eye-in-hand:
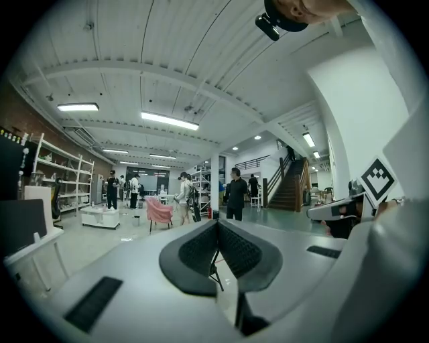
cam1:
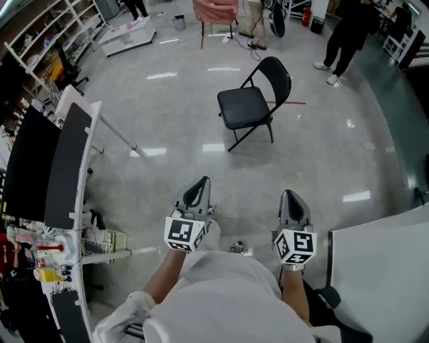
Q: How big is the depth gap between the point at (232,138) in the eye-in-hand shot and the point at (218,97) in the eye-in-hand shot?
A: 1.73 m
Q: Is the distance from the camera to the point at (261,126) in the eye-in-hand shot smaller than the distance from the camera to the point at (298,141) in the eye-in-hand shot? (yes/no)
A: Yes
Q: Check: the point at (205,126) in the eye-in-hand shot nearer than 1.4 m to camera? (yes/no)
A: No
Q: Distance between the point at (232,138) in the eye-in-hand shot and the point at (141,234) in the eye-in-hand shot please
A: 3.69 m
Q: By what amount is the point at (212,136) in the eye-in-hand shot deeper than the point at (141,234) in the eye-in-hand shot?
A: 1.55 m
